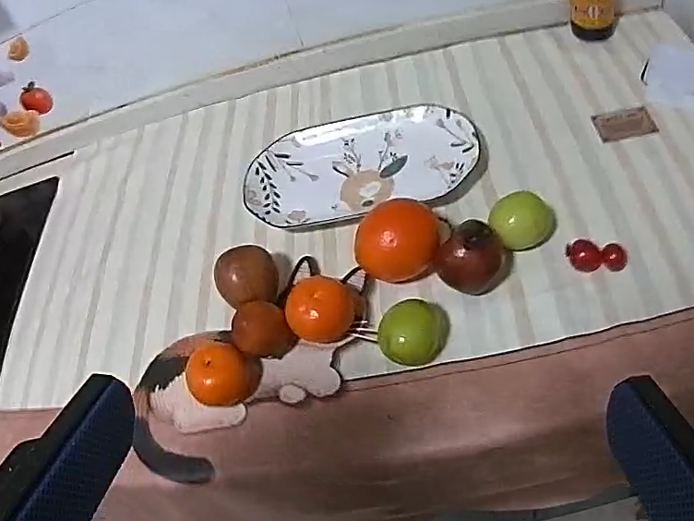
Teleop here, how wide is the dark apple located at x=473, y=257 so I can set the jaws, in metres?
Maybe 0.060 metres.
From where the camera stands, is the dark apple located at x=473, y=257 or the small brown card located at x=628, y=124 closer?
the dark apple
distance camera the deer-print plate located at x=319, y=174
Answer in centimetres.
Depth: 67.7 centimetres.
